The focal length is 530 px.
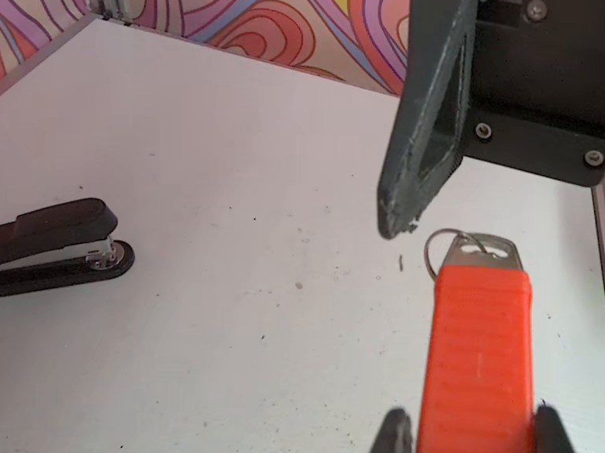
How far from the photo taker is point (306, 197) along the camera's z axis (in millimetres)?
615

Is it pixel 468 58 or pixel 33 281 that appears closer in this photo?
pixel 468 58

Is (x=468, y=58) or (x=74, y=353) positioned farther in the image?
(x=74, y=353)

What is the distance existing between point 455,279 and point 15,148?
64.1cm

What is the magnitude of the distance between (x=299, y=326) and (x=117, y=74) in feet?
1.336

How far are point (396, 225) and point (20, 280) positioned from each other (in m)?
0.488

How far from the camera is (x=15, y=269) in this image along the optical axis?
541mm

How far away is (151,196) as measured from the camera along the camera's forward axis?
0.614m

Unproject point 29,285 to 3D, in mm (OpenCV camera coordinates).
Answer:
(-215, 40, 544)

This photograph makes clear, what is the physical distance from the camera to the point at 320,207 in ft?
1.990

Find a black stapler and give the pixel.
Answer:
[13,252]

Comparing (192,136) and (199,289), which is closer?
(199,289)

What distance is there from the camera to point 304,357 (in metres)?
0.503

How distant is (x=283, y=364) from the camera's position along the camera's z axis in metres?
0.500

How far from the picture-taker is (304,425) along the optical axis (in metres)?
0.468

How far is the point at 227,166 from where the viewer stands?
0.642 metres

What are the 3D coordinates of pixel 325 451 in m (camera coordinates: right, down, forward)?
(0.025, 0.163, 0.457)

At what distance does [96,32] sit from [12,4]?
3.58 inches
